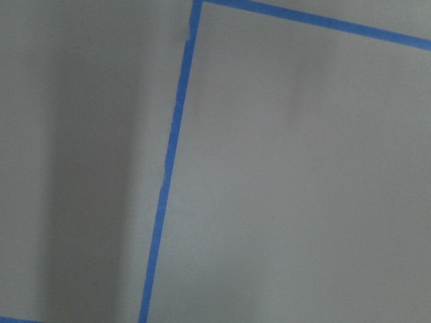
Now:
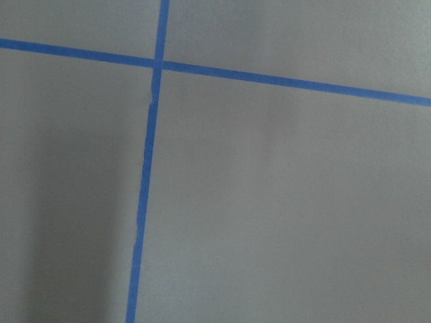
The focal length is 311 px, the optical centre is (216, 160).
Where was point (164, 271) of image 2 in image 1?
[189, 216]
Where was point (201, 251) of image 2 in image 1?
[227, 200]
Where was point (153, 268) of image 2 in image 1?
[178, 211]
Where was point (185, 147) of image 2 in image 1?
[220, 91]
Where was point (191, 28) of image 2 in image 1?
out of view
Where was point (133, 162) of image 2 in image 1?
[164, 103]
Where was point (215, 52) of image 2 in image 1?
out of view
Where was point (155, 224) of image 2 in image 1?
[183, 169]
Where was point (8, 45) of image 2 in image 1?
out of view
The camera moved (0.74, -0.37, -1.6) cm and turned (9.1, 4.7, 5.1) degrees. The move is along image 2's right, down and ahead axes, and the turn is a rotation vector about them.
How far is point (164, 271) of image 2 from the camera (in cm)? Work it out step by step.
Same point in image 1: (189, 216)
Lens distortion: small
Corrected for the turn = (189, 216) rotated by (-9.1, -4.7, -5.1) degrees = (169, 273)
Parallax in x = 169 - 164 = 5 px, too small to triangulate
Estimated depth ~ 35.4 cm
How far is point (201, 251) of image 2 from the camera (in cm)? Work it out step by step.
Same point in image 1: (227, 200)
Lens distortion: small
Corrected for the turn = (227, 200) rotated by (-9.1, -4.7, -5.1) degrees = (207, 252)
Parallax in x = 207 - 201 = 6 px, too small to triangulate
Estimated depth ~ 35.8 cm
